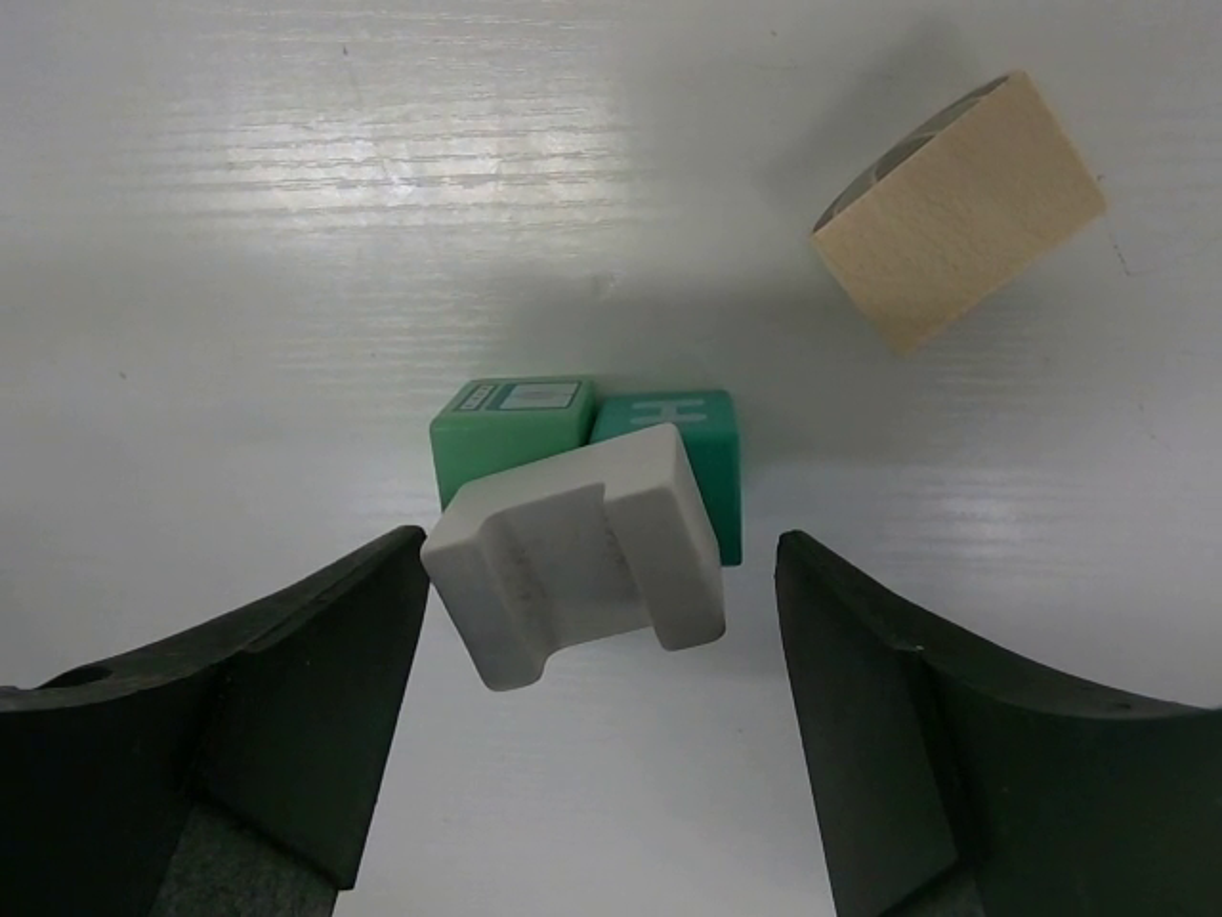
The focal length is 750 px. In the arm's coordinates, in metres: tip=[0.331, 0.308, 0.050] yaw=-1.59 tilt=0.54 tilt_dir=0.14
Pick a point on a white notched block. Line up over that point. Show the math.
White notched block: at (579, 545)
Going straight down, the gripper lands at: (598, 549)
Gap right in the picture ≈ 0.000 m
Gap up in the picture ≈ 0.012 m
Picture right, in the arm's axes = (cos(yaw), sin(yaw)) = (cos(-1.59), sin(-1.59)) = (-0.019, -1.000)
Picture up, in the arm's axes = (-sin(yaw), cos(yaw)) = (1.000, -0.019)
Move = gap right × picture right + gap up × picture up = 0.000 × (-0.019, -1.000) + 0.012 × (1.000, -0.019) = (0.012, 0.000) m
Goal = tip + move = (0.331, 0.308) + (0.012, 0.000) = (0.343, 0.308) m
Length of the move = √(0.012² + 0.000²) = 0.012 m
Lined up to begin with (within 0.02 m)? 0.012 < 0.02, so yes
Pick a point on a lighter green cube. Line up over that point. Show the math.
Lighter green cube: at (503, 425)
Going straight down, the gripper lands at: (598, 549)
Gap right in the picture ≈ -0.018 m
Gap up in the picture ≈ 0.025 m
Picture right, in the arm's axes = (cos(yaw), sin(yaw)) = (cos(-1.59), sin(-1.59)) = (-0.019, -1.000)
Picture up, in the arm's axes = (-sin(yaw), cos(yaw)) = (1.000, -0.019)
Move = gap right × picture right + gap up × picture up = -0.018 × (-0.019, -1.000) + 0.025 × (1.000, -0.019) = (0.025, 0.018) m
Goal = tip + move = (0.331, 0.308) + (0.025, 0.018) = (0.356, 0.326) m
Length of the move = √(0.025² + 0.018²) = 0.031 m
Lined up to begin with (within 0.02 m)? 0.031 ≥ 0.02, so no
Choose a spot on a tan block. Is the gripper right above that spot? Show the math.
Tan block: at (986, 186)
Going straight down, the gripper lands at: (598, 549)
Gap right in the picture ≈ 0.069 m
Gap up in the picture ≈ 0.068 m
Picture right, in the arm's axes = (cos(yaw), sin(yaw)) = (cos(-1.59), sin(-1.59)) = (-0.019, -1.000)
Picture up, in the arm's axes = (-sin(yaw), cos(yaw)) = (1.000, -0.019)
Move = gap right × picture right + gap up × picture up = 0.069 × (-0.019, -1.000) + 0.068 × (1.000, -0.019) = (0.067, -0.070) m
Goal = tip + move = (0.331, 0.308) + (0.067, -0.070) = (0.398, 0.238) m
Length of the move = √(0.067² + (-0.070)²) = 0.097 m
Lined up (within 0.02 m)? 0.097 ≥ 0.02, so no
